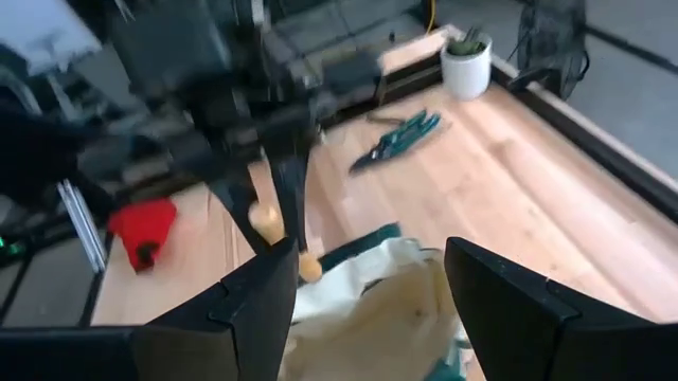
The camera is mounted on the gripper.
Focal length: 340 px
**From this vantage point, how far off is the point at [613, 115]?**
1530mm.

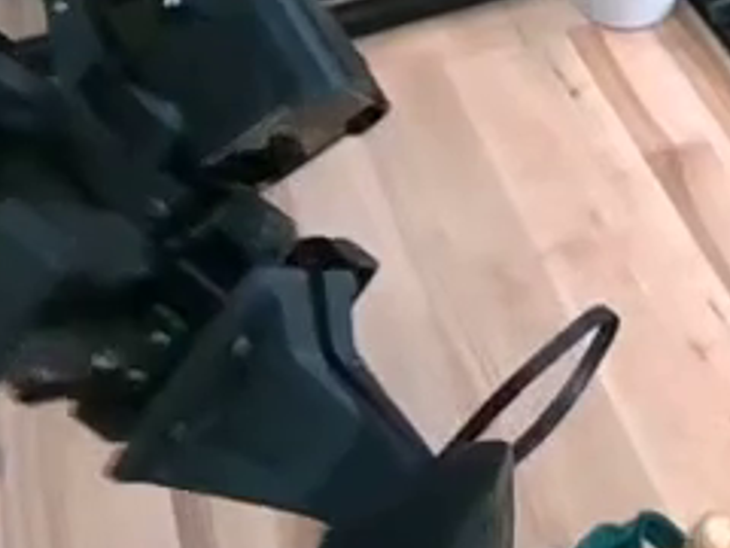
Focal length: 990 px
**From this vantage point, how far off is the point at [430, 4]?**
728mm.

